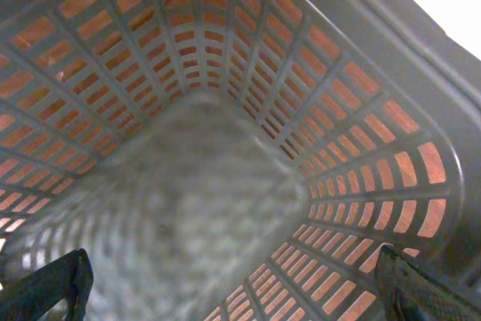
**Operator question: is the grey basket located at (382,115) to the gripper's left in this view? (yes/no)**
no

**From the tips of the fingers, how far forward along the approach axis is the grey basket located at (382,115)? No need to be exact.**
12 centimetres

